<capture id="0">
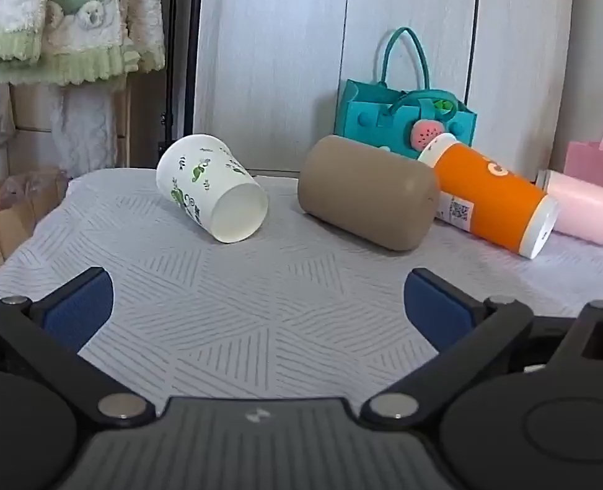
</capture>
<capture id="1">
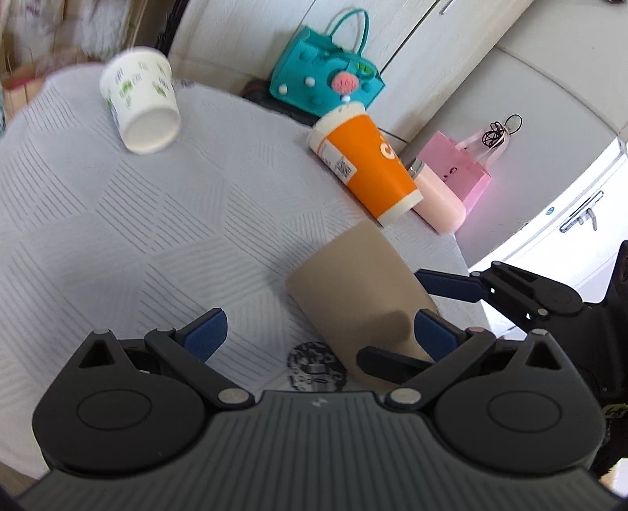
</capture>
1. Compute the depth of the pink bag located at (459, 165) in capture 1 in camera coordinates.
~0.925 m
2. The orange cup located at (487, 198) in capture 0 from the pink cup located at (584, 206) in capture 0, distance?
~0.140 m
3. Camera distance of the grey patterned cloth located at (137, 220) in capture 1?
~0.179 m
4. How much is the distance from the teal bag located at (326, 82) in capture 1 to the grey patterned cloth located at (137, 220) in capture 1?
~0.722 m
